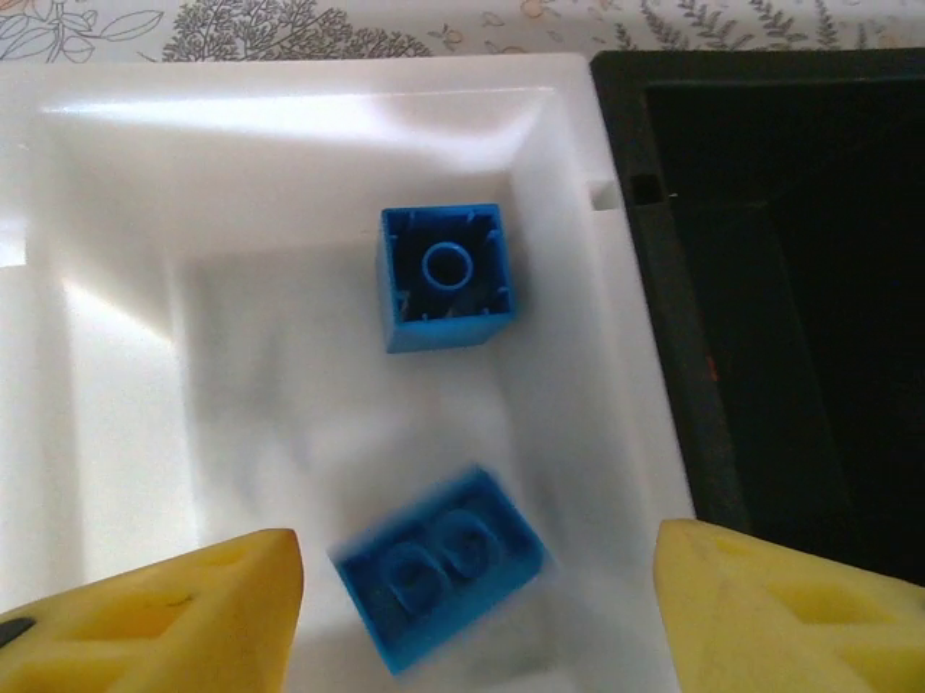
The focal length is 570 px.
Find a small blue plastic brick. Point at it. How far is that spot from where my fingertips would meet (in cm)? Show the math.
Where the fingertips would meet: pixel (478, 553), depth ≈ 9.4 cm
Small blue plastic brick: pixel (440, 585), depth ≈ 14.8 cm
Ahead = object depth - fingertip depth = 14.8 - 9.4 = 5.4 cm
Right of the fingertips ≈ -0.9 cm
Down from the fingertips ≈ 2.9 cm
Total distance = √(ahead² + right² + down²) = √(5.4² + (-0.9)² + 2.9²) = 6.2 cm
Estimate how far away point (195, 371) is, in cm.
16.8
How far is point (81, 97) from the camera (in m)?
0.104
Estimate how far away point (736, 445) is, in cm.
19.9
